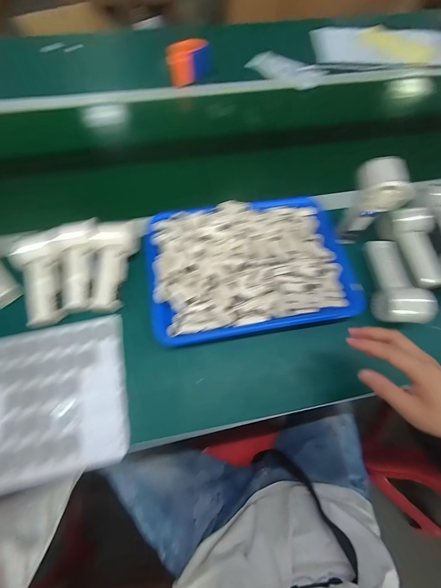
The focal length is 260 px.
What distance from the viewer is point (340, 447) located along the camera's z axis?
1.726ft

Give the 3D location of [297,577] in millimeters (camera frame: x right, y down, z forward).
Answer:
(107, 395, 364)

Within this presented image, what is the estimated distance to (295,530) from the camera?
39.9 centimetres

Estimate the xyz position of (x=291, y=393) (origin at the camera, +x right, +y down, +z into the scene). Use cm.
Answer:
(11.5, 16.1, 42.1)

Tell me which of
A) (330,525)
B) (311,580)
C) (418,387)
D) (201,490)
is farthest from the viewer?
(201,490)

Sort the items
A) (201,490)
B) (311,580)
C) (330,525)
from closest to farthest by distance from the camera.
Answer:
(311,580)
(330,525)
(201,490)

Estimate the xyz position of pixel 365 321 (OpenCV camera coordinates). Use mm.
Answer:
(238, 46, 430)

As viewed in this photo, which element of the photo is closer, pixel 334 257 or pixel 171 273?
pixel 171 273

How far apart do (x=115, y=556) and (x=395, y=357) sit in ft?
3.365

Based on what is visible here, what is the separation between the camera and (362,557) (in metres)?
0.415

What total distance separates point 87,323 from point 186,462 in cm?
33.5

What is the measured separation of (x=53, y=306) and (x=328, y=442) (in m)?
0.564

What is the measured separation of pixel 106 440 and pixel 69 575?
750 millimetres

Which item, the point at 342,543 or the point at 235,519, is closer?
the point at 342,543

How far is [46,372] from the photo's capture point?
1.266 ft

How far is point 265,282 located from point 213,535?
435 millimetres

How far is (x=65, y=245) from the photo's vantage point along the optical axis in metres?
0.430

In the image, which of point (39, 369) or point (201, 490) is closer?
point (39, 369)

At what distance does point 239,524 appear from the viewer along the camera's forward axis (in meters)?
0.426

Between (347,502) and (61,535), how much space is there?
2.684ft

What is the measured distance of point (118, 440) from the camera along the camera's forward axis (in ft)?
1.164

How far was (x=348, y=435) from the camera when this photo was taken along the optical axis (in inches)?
21.70

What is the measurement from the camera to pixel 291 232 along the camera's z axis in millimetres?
480
